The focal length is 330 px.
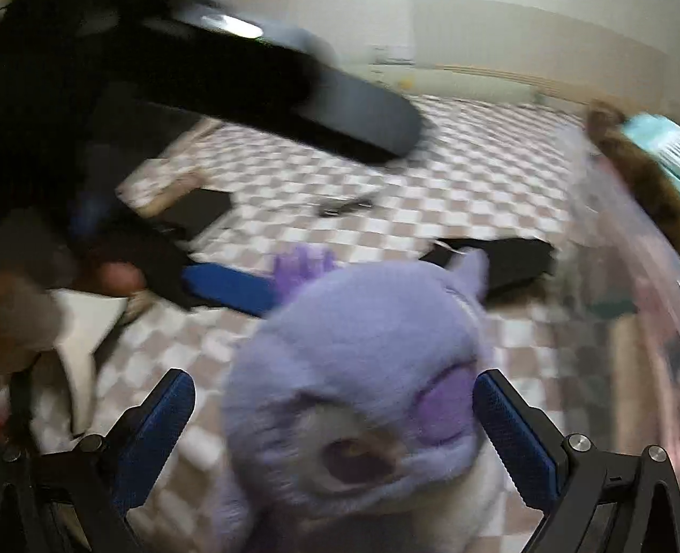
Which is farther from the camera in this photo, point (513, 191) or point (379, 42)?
point (379, 42)

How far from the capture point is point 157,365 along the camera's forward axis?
30.8 centimetres

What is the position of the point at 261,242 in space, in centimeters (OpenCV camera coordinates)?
(-11.4, -5.0, 47.2)

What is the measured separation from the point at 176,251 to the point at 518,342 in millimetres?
305

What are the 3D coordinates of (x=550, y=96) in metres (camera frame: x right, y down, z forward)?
(0.846, -0.717, 0.981)

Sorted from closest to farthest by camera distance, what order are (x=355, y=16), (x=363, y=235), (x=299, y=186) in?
1. (x=363, y=235)
2. (x=299, y=186)
3. (x=355, y=16)

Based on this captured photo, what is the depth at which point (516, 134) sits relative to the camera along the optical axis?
2.338 feet

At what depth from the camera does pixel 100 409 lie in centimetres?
26.7

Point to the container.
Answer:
(654, 257)

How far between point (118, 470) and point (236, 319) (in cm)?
30.2

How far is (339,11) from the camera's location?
101.3 centimetres

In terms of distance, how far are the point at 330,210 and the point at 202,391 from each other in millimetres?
339

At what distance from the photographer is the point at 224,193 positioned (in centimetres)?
50.9

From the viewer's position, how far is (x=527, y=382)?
0.835 ft

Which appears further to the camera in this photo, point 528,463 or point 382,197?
point 382,197

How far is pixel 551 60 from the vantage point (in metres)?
0.879

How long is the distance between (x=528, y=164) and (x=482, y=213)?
0.811ft

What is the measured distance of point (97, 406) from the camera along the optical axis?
0.269 metres
